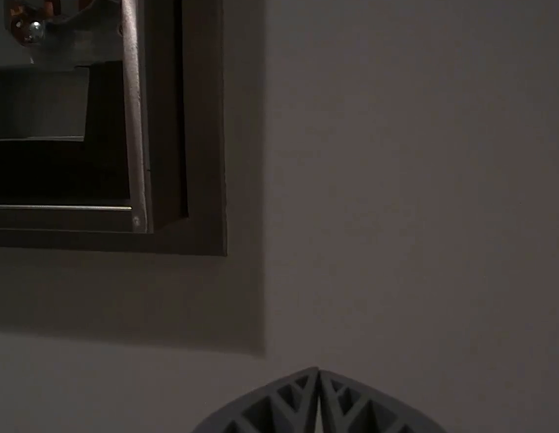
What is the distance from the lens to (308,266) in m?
0.31

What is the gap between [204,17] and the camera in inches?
11.13

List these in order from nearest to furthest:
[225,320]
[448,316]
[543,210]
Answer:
[543,210] < [448,316] < [225,320]

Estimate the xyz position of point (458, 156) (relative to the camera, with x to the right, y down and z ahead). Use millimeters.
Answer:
(108, -38, 285)

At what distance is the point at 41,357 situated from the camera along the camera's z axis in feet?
1.16

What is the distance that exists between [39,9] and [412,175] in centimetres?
23.0

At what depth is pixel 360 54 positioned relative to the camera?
0.927ft

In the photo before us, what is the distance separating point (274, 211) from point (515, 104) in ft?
0.53

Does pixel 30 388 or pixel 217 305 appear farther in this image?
pixel 30 388

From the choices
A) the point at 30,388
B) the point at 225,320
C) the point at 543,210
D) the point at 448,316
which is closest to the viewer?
the point at 543,210

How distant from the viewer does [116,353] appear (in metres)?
0.34

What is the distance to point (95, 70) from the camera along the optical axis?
26.1cm

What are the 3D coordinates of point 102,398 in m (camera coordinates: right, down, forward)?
(-0.136, 0.136, 0.353)

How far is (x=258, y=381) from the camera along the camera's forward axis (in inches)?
13.07

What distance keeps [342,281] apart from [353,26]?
0.16 m

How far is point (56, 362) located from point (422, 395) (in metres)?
0.27

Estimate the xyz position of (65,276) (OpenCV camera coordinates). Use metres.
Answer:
(-0.152, 0.041, 0.336)

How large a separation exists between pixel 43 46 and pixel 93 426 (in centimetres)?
27.4

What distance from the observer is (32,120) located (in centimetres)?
29.4

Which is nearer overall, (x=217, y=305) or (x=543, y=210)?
(x=543, y=210)

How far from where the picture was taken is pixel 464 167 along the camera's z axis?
0.936 ft

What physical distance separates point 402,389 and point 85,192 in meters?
0.24
